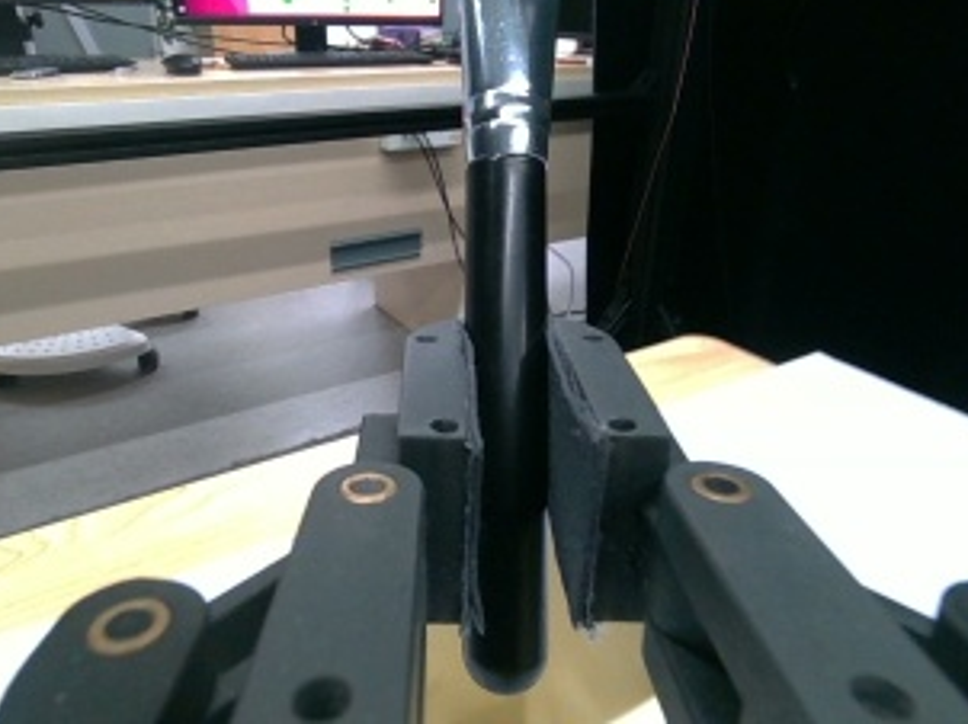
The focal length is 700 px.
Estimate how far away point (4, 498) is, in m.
1.32
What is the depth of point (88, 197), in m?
1.16
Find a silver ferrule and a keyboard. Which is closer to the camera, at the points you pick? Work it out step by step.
Silver ferrule: pixel (514, 110), depth ~ 10.7 cm
Keyboard: pixel (81, 62), depth ~ 129.8 cm
Compare the depths: 10.7 < 129.8
Closer: silver ferrule
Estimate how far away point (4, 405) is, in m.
1.62
